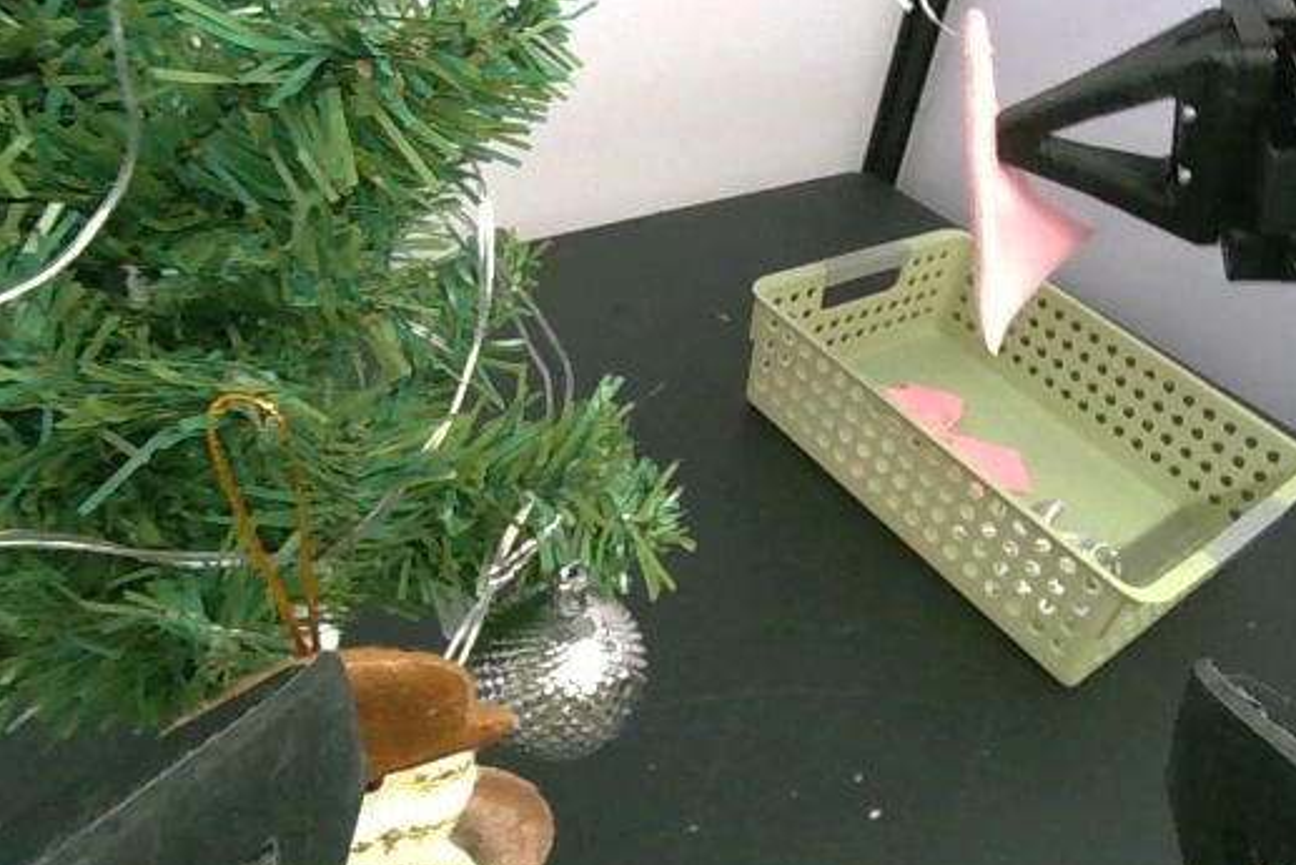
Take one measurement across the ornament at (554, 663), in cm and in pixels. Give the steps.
True size ≈ 3.8 cm
Endpoints: (517, 626), (620, 729)
Size in pixels = √((620 − 517)² + (729 − 626)²) = 146 px
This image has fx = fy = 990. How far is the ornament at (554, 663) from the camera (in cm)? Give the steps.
Depth = focal length × true size ÷ size in pixels = 990 × 3.8 ÷ 146 = 25.8 cm
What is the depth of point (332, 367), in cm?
18.1
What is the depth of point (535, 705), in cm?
24.4
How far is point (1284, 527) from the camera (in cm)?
64.5
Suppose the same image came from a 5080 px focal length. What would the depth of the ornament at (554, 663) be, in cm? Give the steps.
Depth = focal length × true size ÷ size in pixels = 5080 × 3.8 ÷ 146 = 132.2 cm
